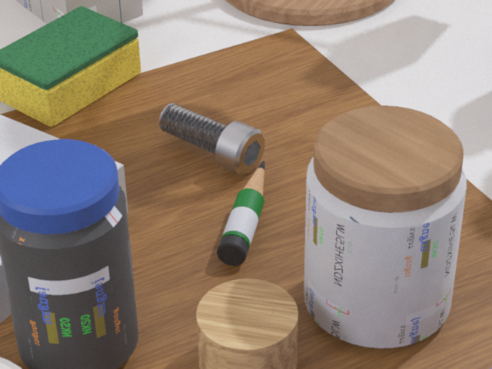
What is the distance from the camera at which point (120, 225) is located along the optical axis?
556 millimetres

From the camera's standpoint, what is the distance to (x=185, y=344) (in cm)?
62.1

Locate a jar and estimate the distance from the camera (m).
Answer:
(67, 257), 0.542 m

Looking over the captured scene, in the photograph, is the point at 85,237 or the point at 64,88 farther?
the point at 64,88

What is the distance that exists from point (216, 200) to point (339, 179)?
171 millimetres

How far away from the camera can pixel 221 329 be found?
0.581 m

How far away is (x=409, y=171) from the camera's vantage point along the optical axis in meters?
0.561

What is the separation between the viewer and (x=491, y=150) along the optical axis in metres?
0.757

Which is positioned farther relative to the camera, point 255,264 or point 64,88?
point 64,88

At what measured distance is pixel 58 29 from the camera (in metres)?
0.813

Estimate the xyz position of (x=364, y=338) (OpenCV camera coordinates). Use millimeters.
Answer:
(61, 80, 606)

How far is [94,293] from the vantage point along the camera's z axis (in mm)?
561

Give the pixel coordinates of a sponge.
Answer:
(68,64)

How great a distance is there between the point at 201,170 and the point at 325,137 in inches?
6.81

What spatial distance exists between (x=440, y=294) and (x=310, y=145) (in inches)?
7.45

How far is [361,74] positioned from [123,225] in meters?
0.320

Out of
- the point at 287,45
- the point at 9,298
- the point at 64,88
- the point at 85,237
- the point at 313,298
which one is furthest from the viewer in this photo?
the point at 287,45

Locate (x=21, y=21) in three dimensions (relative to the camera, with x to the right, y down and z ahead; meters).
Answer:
(-0.172, -0.125, 0.897)

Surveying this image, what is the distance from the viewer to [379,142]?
58.0 cm
